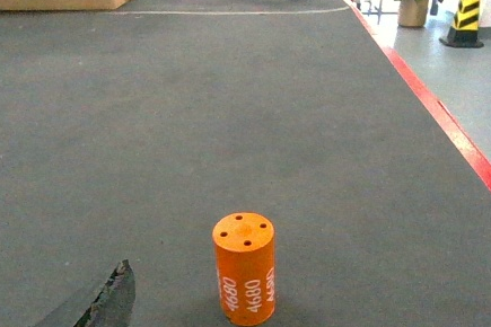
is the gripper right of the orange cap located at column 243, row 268 yes
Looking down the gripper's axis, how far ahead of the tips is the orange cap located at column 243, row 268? 17.1 cm
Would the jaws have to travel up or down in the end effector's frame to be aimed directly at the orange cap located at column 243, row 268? down
